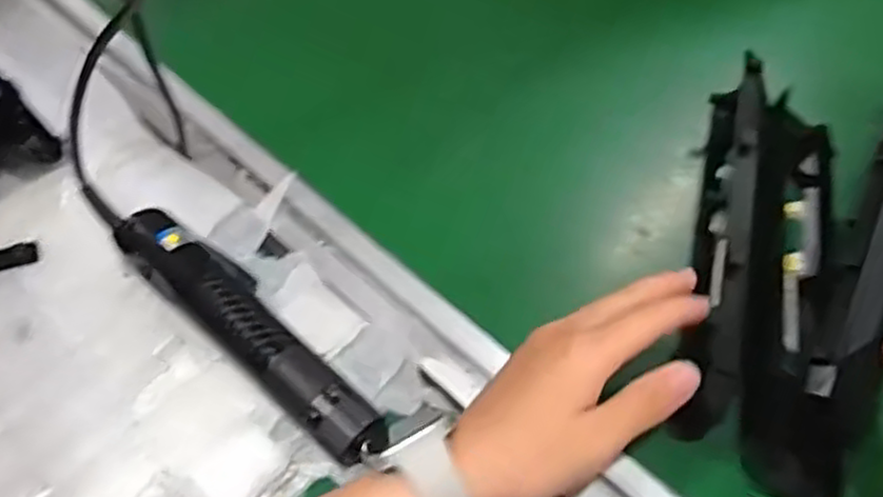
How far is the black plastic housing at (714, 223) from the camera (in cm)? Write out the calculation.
Edge pixels: (746, 51), (704, 434)
Actual span parallel to the image plane ≈ 23.3 cm
Apparent span = √((746 − 704)² + (434 − 51)²) = 385 px
Focal length ≈ 760 px
Depth = focal length × actual span ÷ apparent span = 760 × 23.3 ÷ 385 = 46.0 cm
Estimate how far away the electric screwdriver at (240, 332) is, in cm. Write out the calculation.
Edge pixels: (135, 212), (381, 452)
Actual span parallel to the image plane ≈ 19.2 cm
Apparent span = √((381 − 135)² + (452 − 212)²) = 344 px
Depth = focal length × actual span ÷ apparent span = 760 × 19.2 ÷ 344 = 42.4 cm
